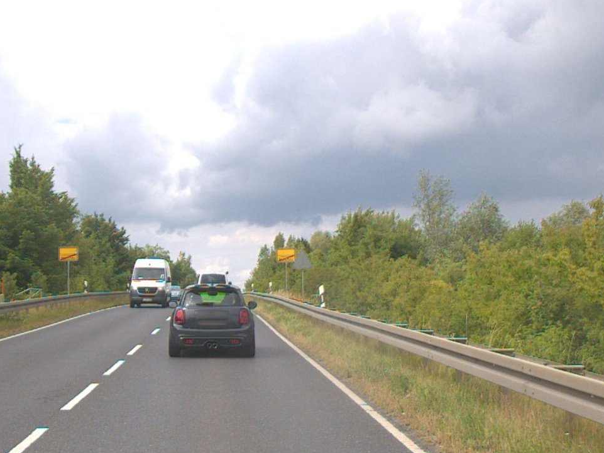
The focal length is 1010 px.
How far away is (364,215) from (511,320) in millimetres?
43790

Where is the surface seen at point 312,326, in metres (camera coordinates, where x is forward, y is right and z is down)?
(28.33, 0.29, 2.66)

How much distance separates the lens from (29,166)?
2432 inches

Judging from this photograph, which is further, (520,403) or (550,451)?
(520,403)

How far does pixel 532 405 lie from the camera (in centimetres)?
1022

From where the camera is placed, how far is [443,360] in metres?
12.5

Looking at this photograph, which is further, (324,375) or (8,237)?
(8,237)

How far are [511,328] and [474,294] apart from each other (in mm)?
4630

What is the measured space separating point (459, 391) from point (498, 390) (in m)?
0.51

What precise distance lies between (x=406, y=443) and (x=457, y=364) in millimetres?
2485

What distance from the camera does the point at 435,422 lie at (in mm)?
10343

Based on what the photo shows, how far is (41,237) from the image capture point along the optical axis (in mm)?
55658

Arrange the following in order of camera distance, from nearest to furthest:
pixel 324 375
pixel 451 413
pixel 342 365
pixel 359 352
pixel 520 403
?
pixel 520 403 → pixel 451 413 → pixel 324 375 → pixel 342 365 → pixel 359 352

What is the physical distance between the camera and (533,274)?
1738cm

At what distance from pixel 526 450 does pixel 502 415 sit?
4.27 ft

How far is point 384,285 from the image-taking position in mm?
28852

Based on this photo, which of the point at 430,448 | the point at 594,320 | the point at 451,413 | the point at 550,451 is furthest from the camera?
the point at 594,320

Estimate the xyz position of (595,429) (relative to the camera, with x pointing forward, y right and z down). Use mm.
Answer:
(8464, 2412, 1598)

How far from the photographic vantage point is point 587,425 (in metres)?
8.65

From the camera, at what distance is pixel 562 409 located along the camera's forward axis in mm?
9281

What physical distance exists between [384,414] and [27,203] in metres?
48.3

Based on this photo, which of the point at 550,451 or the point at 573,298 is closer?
the point at 550,451

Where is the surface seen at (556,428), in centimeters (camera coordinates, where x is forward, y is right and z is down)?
(869, 215, 163)
